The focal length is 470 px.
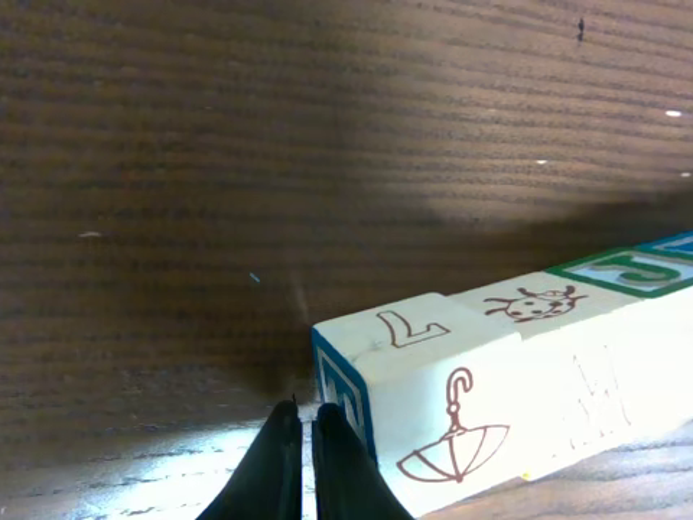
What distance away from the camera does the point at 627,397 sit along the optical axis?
0.096 metres

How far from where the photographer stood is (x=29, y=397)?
82mm

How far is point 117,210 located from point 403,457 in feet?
0.221

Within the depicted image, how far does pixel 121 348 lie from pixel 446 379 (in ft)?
0.199

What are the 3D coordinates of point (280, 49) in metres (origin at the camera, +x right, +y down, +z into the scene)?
(-0.013, -0.041, 0.090)

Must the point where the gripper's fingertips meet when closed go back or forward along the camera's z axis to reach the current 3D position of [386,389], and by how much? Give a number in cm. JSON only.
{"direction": "back", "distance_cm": 1.7}

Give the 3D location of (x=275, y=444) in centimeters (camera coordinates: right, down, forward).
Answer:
(-1.1, 2.9, 7.3)

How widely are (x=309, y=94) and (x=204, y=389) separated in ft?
0.209

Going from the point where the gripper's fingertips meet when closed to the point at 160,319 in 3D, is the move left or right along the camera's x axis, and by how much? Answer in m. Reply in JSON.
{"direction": "left", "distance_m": 0.028}

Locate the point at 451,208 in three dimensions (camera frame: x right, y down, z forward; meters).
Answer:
(0.024, -0.012, 0.110)

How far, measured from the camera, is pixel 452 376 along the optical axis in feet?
0.268

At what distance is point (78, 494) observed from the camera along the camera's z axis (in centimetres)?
8.8

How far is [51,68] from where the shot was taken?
0.075 metres

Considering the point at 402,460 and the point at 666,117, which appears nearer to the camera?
the point at 402,460

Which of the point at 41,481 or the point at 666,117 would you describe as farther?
the point at 666,117

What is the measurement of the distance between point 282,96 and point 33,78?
0.043m

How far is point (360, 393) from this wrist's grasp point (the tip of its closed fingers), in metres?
0.021

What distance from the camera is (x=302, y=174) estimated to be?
0.313 feet

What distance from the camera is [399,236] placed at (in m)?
0.106

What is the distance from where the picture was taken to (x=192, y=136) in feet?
0.282

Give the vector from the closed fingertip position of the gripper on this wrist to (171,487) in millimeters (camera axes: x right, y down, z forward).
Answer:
(-28, 14, 0)

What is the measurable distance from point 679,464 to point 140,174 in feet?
0.606

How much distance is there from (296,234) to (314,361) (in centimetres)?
2.9

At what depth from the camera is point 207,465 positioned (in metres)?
0.098

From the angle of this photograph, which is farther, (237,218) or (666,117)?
(666,117)
